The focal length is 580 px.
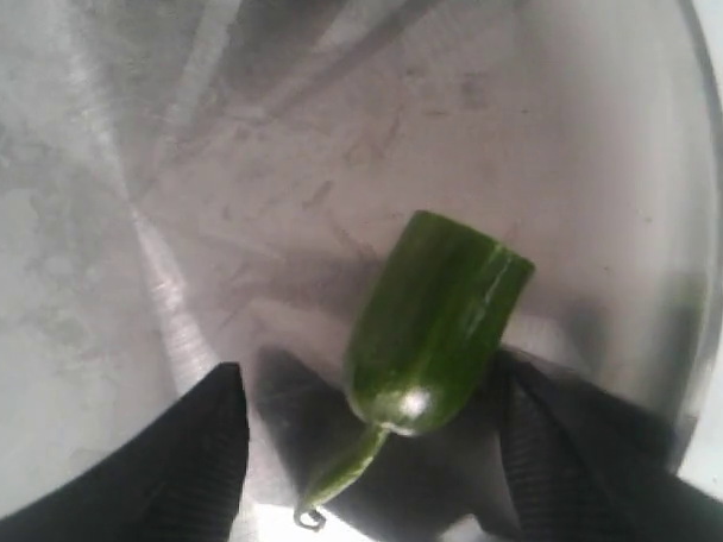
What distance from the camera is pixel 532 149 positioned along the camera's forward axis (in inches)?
5.03

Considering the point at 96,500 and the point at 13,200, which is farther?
the point at 13,200

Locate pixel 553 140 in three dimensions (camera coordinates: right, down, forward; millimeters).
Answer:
(42, -28, 127)

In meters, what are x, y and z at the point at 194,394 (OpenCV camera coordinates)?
(-0.029, 0.021, 0.102)

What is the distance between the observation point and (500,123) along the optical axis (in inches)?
5.06

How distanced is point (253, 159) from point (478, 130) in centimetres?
5.2

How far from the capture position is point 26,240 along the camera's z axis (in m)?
0.14

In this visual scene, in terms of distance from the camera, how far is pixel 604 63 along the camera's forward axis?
0.12 m

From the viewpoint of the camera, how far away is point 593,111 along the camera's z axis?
0.413 ft

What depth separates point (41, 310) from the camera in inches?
5.56

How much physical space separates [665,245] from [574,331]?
1.02 inches

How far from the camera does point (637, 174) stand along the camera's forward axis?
0.408ft

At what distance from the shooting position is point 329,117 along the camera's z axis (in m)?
0.13

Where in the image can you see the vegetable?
(434,325)

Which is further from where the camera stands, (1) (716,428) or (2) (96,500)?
(1) (716,428)

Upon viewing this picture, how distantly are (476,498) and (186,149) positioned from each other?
103 millimetres

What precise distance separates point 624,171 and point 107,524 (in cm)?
11.4
